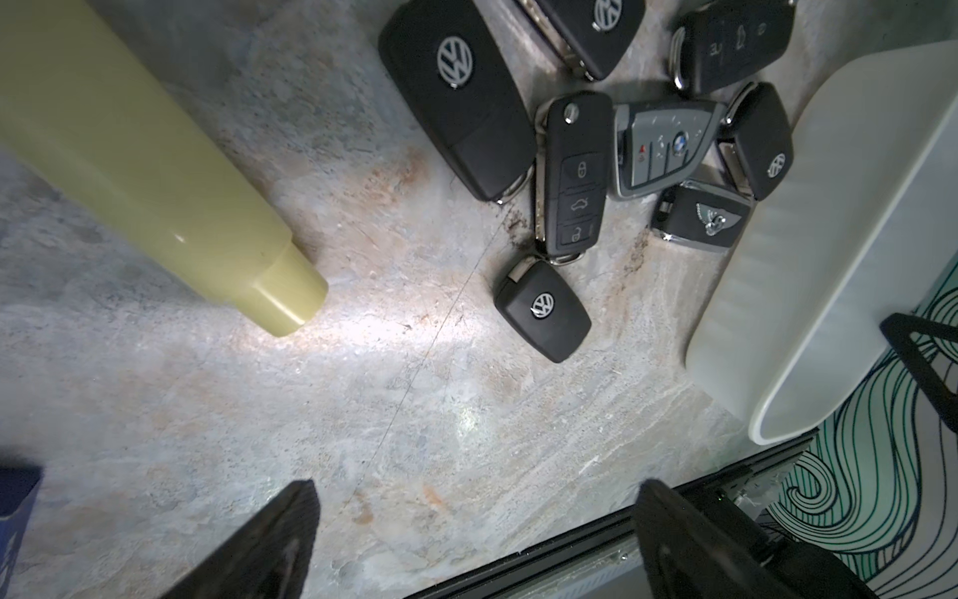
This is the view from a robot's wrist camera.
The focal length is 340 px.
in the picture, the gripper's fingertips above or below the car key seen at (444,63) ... below
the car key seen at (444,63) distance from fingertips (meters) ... 0.121
